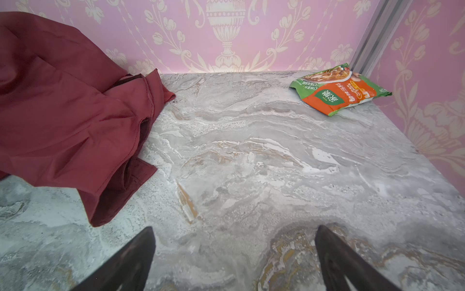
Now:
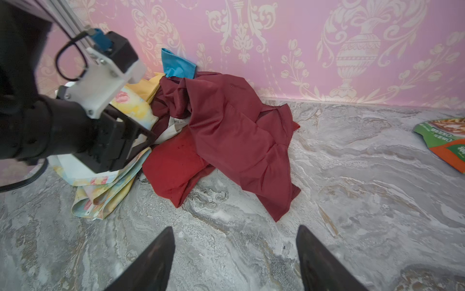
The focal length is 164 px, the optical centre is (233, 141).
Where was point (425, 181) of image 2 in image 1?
[298, 129]
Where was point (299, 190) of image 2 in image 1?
[155, 169]
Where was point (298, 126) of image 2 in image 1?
[172, 95]
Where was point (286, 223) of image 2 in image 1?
[121, 223]
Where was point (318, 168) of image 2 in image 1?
[189, 137]
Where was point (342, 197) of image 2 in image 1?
[211, 165]
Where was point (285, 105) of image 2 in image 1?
[155, 71]
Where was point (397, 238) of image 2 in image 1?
[269, 199]
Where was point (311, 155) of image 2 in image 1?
[183, 124]
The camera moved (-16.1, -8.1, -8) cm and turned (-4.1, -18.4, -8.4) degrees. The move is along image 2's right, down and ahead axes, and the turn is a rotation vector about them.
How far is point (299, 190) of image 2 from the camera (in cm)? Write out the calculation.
Same point in image 1: (155, 169)
Lens distortion: small
Without the rotation = (155, 169) rotated by (4.1, 18.4, 8.4) degrees = (211, 148)
Disparity in x = 211 − 299 = -88 px
Pixels from centre = 211 − 233 = -22 px
Depth = (focal length × move right − pixels from centre × move ahead) / disparity = (164 × (-16.1) − (-22) × (-8)) / (-88) = (-2640.4 − 176) / (-88) = -2816.4 / (-88) = 32.0 cm
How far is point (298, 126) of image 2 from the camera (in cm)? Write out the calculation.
Same point in image 1: (172, 95)
Lens distortion: small
Without the rotation = (172, 95) rotated by (4.1, 18.4, 8.4) degrees = (234, 81)
Disparity in x = 234 − 298 = -64 px
Pixels from centre = 234 − 233 = 1 px
Depth = (focal length × move right − pixels from centre × move ahead) / disparity = (164 × (-16.1) − 1 × (-8)) / (-64) = (-2640.4 − (-8)) / (-64) = -2632.4 / (-64) = 41.1 cm
